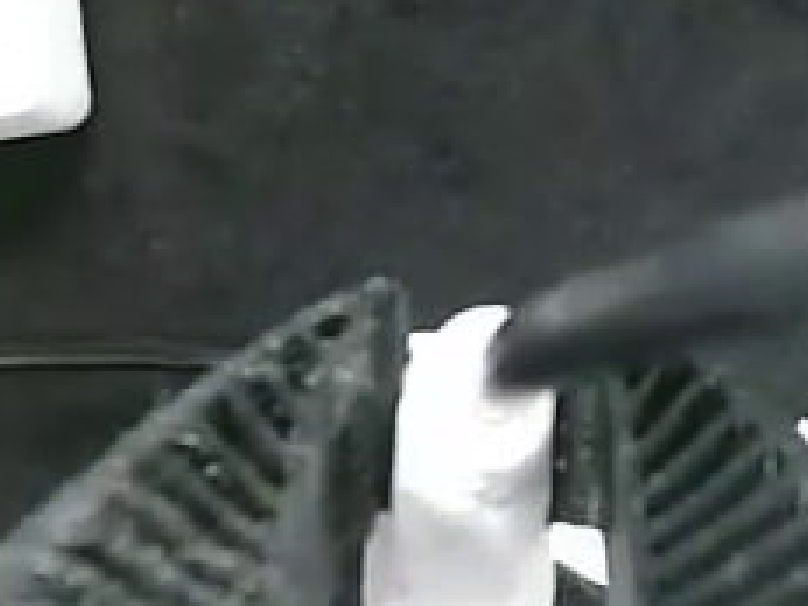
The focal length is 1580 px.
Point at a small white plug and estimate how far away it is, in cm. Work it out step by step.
Pixel: (466, 516)
Opposite edges: (391, 471), (551, 489)
Size in pixels = sqrt((551 - 391)**2 + (489 - 471)**2) = 161 px
Physical size ~ 1.2 cm
Depth = focal length * physical size / size in pixels = 1580 * 1.2 / 161 = 11.8 cm
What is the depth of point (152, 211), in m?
0.224
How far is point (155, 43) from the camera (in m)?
0.230
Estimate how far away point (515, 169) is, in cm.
22.8
